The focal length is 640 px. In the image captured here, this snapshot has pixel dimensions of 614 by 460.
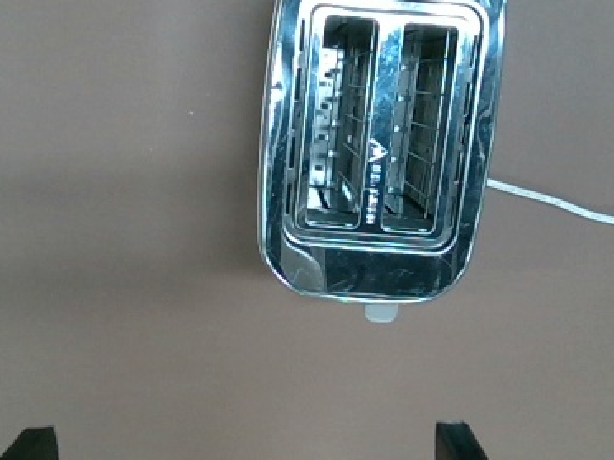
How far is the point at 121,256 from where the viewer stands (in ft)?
2.04

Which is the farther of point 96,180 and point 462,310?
point 462,310

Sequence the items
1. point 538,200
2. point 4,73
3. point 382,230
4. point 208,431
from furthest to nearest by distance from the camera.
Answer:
point 208,431 > point 538,200 > point 4,73 > point 382,230

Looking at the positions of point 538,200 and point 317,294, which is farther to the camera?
point 538,200

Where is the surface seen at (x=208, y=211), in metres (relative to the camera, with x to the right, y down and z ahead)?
(-0.095, -0.018, 0.616)

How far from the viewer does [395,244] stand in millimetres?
444

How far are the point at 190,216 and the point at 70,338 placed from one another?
0.578 feet

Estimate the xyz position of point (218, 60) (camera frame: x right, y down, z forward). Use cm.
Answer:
(-8.2, -15.7, 58.3)

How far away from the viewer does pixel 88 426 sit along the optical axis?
660mm

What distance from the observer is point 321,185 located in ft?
1.70

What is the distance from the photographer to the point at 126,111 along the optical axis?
1.934 feet

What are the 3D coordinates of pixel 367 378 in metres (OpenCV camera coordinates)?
(0.061, 0.152, 0.663)

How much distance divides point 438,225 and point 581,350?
0.32m

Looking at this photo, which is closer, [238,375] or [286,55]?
[286,55]

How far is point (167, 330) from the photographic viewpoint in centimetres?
64.1

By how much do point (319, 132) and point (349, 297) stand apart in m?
0.14

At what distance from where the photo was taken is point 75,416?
657 millimetres

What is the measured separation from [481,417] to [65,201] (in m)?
0.48

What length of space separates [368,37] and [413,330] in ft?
1.09

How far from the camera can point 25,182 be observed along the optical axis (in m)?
0.60

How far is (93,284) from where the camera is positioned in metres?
0.63

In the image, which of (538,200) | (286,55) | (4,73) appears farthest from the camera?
(538,200)

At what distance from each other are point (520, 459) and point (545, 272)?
207mm
